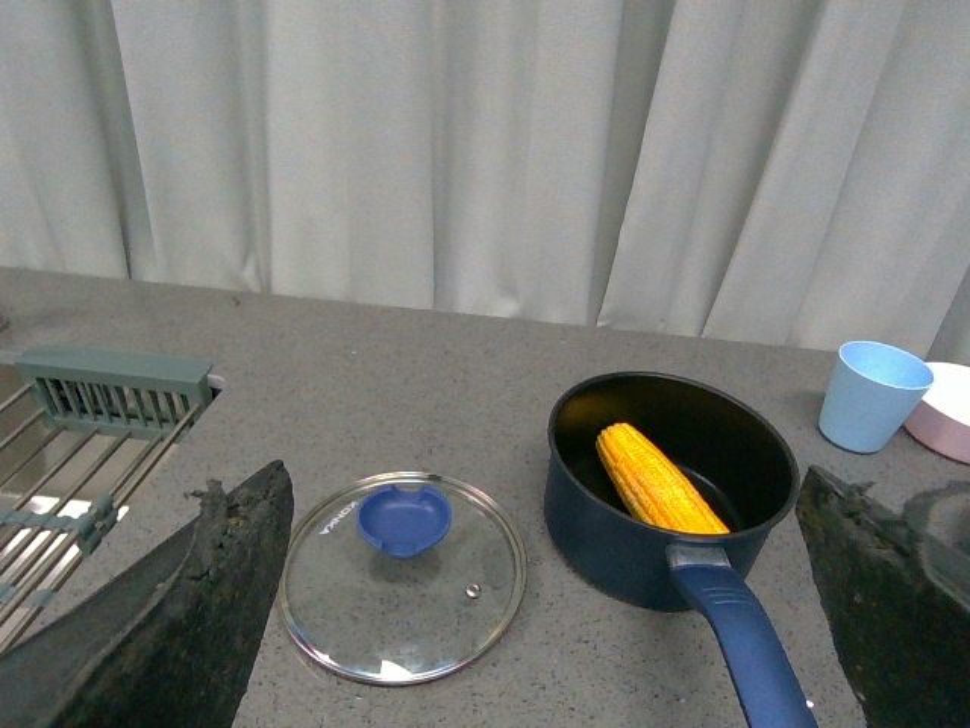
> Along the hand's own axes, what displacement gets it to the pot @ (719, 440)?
17.7 cm to the right, then 21.9 cm down, then 30.9 cm forward
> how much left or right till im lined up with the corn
10.9 cm to the right
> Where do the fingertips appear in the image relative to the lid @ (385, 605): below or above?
above
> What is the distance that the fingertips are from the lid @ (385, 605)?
33.1 cm
